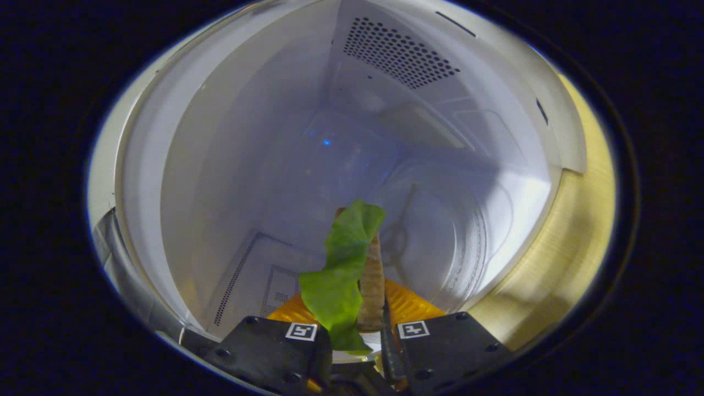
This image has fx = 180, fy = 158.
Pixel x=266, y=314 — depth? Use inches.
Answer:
5.8 inches
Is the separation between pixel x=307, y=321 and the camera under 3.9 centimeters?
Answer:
no
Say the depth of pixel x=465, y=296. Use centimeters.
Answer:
10.2 centimeters
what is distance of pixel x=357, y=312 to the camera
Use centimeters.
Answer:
7.7 centimeters
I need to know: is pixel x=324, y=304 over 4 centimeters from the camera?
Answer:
yes
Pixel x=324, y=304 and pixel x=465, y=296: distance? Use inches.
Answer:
4.4 inches
